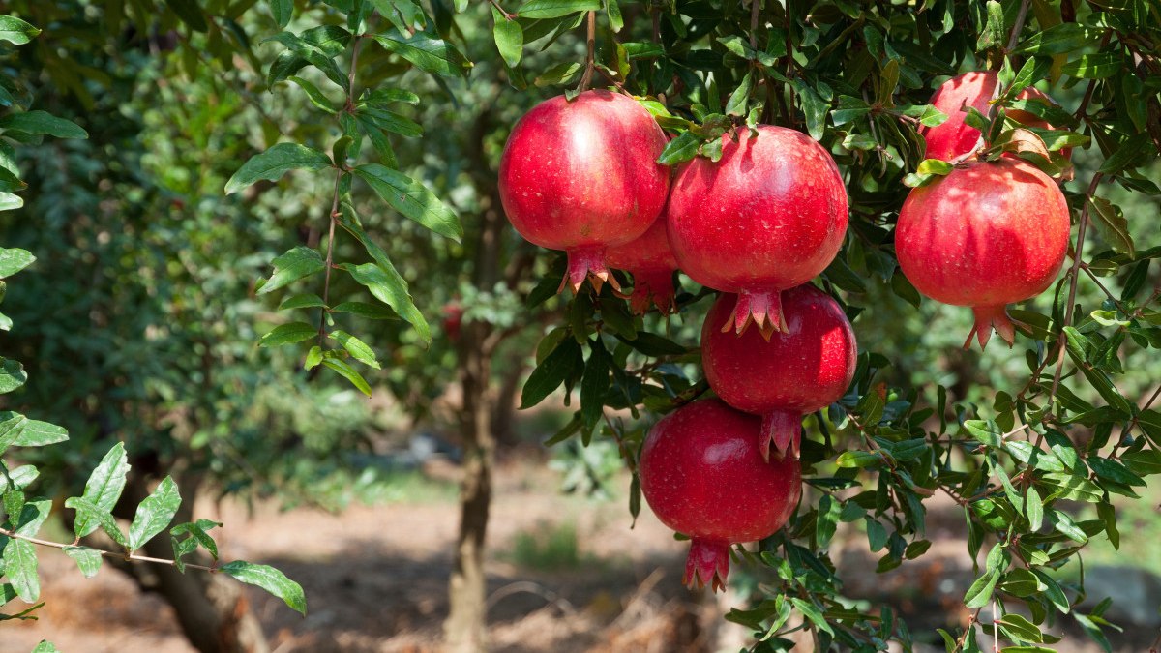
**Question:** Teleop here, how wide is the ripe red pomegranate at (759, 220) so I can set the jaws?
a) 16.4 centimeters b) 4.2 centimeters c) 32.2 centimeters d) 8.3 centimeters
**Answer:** d)

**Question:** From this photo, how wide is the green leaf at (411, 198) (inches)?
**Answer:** 0.7 inches

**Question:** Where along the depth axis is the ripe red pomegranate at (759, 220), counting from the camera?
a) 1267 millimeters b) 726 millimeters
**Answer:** b)

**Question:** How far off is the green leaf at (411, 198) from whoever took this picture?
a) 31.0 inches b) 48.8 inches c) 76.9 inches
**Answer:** a)

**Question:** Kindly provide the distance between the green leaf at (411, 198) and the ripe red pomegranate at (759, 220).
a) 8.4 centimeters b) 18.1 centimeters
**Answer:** b)

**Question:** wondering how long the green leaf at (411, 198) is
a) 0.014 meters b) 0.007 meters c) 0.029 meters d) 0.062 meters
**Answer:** d)

